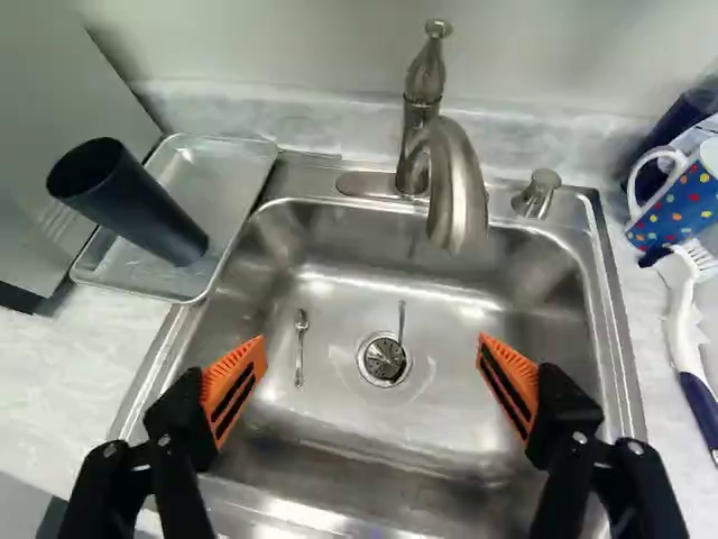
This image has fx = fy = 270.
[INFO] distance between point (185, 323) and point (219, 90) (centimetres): 40
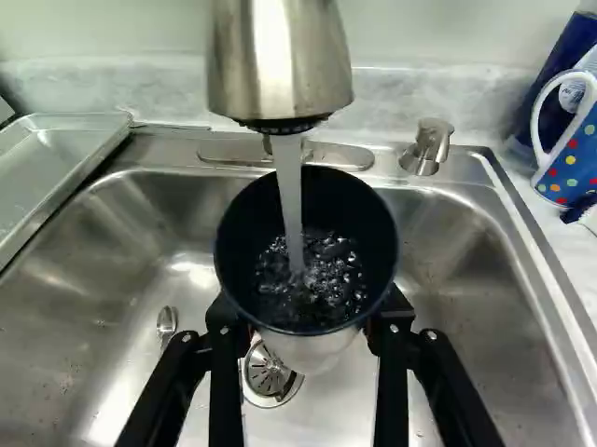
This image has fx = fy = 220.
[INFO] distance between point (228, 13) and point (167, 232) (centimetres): 42
